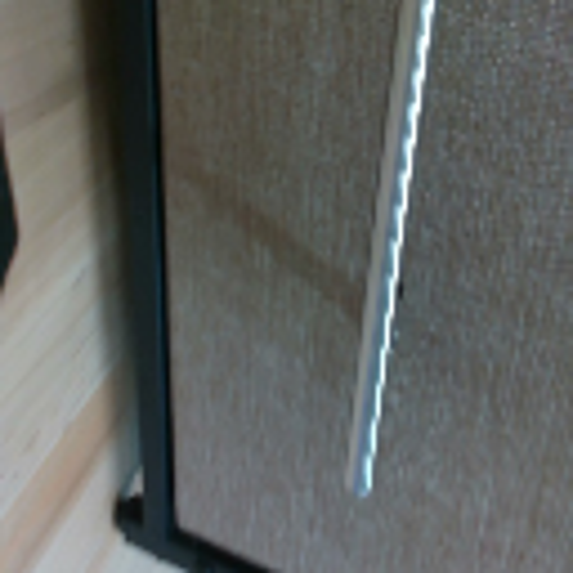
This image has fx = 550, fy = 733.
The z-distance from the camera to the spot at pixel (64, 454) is 0.236 m.
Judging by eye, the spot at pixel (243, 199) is 0.210 m from the camera.
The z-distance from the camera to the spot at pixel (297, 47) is 0.187 m.
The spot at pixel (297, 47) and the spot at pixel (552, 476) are 0.147 m apart.
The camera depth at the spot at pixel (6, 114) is 0.178 m.
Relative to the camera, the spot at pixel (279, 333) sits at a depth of 0.223 m.
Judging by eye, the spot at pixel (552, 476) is 0.203 m from the camera.
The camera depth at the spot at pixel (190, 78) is 0.202 m.
